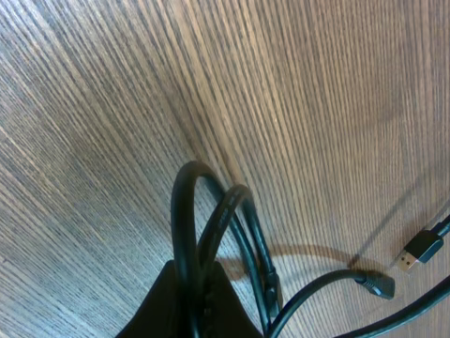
the plug at (x=426, y=243) z distance from camera: 0.208 m
width of the plug at (x=426, y=243): 0.018 m
the plug at (x=426, y=243) long side: 0.035 m
